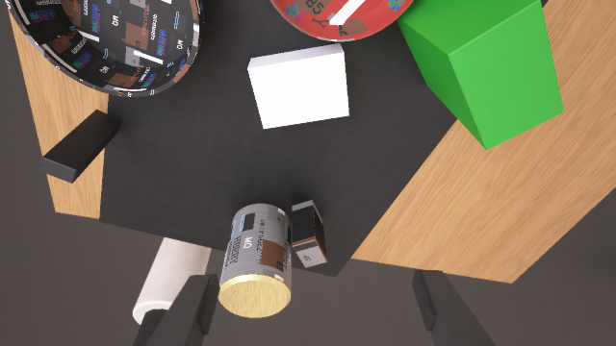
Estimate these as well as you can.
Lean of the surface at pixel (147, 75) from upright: 14 degrees
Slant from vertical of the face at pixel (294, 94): 90 degrees
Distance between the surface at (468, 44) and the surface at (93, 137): 30.2 centimeters
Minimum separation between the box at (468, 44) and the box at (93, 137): 27.6 centimeters
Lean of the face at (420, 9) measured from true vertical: 0 degrees
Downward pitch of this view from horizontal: 54 degrees
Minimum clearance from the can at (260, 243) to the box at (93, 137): 15.5 centimeters
